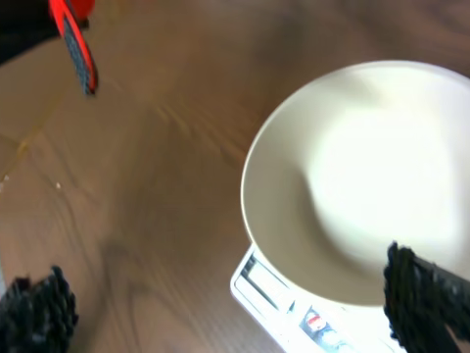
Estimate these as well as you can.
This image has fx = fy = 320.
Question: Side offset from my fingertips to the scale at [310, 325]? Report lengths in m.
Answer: 0.078 metres to the right, approximately.

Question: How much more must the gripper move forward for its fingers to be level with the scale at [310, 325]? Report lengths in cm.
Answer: Estimated 11.9 centimetres.

